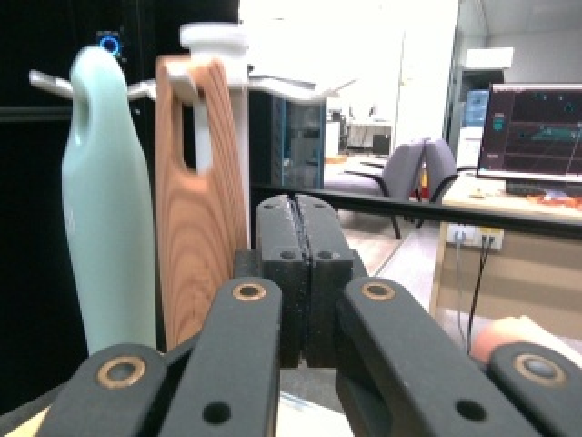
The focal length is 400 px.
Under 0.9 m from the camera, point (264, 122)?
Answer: no
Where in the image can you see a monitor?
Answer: (566, 128)
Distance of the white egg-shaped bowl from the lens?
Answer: I can't see the white egg-shaped bowl here.
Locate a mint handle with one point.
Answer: (108, 208)
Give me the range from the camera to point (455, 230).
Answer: The distance between the lens and point (455, 230) is 1.40 m.
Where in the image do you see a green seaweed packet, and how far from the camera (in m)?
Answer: I don't see a green seaweed packet.
